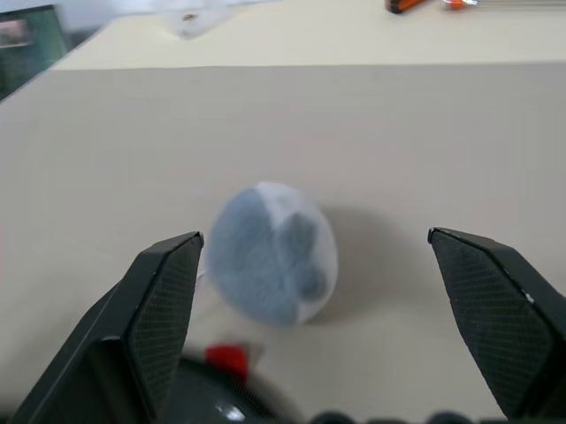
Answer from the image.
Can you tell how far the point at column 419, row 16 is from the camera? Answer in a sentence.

The camera depth at the point at column 419, row 16 is 40.2 centimeters.

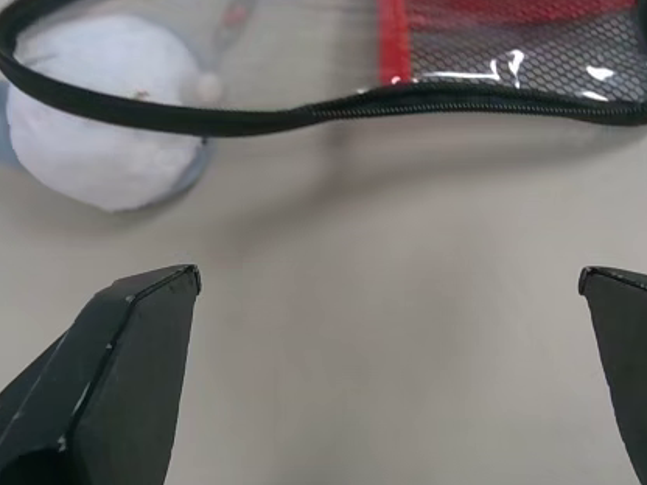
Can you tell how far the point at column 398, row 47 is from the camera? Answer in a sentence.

The camera depth at the point at column 398, row 47 is 23.2 centimeters.

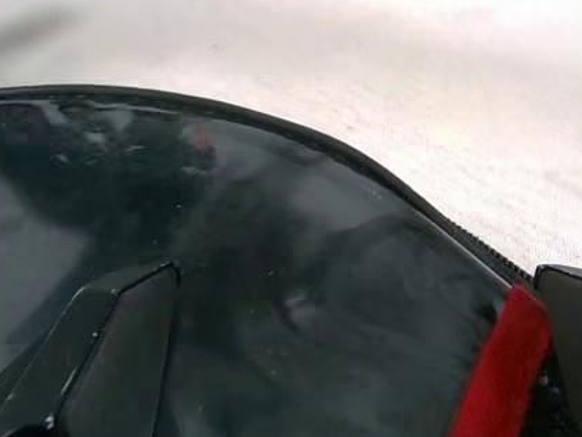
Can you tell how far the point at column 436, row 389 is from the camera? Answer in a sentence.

The camera depth at the point at column 436, row 389 is 9.4 centimeters.

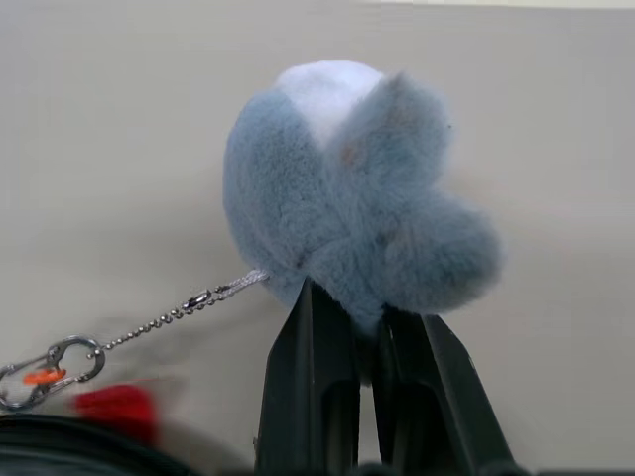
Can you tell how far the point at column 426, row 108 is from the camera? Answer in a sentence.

The camera depth at the point at column 426, row 108 is 6.5 centimeters.

